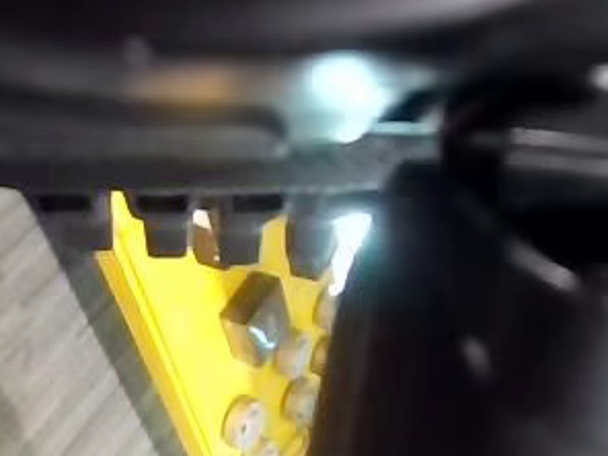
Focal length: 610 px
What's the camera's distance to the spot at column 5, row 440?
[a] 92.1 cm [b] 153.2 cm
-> a
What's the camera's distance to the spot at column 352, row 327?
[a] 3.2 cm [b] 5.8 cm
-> b
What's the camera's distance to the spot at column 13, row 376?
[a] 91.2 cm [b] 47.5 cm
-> a
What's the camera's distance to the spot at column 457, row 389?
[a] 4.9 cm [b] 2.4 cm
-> a
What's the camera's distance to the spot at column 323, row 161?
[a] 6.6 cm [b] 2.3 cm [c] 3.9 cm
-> a
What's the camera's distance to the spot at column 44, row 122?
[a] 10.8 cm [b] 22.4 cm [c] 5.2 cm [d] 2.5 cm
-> c
